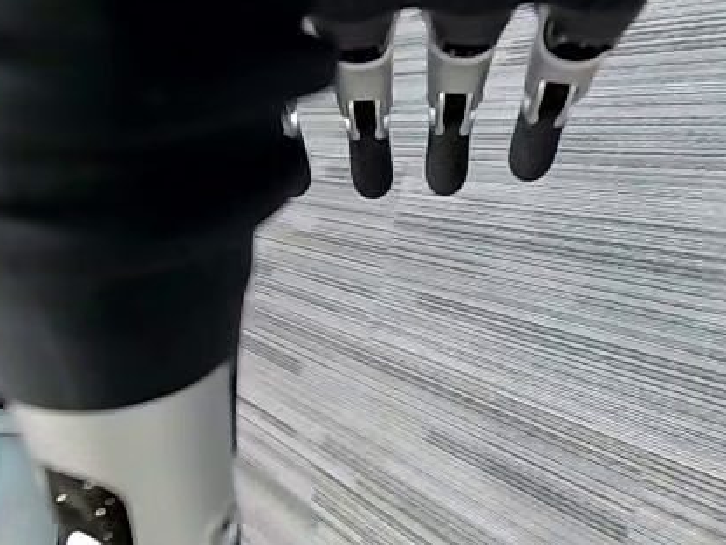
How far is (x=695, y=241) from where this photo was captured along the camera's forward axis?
1.941ft

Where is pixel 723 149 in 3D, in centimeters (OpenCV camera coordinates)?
(36.9, -12.5, 58.7)

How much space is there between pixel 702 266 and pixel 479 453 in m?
0.344

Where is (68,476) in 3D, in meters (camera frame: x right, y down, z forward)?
(-0.033, 0.023, 0.059)

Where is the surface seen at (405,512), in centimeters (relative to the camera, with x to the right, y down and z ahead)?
(6.2, 35.2, 78.8)

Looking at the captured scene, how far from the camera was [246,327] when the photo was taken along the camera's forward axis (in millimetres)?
1111

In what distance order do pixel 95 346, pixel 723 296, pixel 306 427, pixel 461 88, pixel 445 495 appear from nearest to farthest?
pixel 95 346 → pixel 461 88 → pixel 723 296 → pixel 445 495 → pixel 306 427

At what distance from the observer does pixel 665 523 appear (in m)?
0.568

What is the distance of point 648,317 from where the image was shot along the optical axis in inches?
24.02

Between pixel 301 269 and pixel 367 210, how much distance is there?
183 millimetres

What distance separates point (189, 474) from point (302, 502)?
0.952 meters

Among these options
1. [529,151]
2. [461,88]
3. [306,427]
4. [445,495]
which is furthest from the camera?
[306,427]

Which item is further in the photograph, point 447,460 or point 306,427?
point 306,427

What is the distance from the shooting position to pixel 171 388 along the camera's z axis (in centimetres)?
5.9

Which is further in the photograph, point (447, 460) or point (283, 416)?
point (283, 416)

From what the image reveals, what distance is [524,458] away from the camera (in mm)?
680

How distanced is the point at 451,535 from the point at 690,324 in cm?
40.4

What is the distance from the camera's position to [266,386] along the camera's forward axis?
104.4 centimetres

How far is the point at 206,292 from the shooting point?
6.0 cm

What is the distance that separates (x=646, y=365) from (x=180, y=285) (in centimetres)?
64.5

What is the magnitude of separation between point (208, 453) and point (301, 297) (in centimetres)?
94.6

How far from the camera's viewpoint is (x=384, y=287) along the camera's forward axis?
87.3 cm
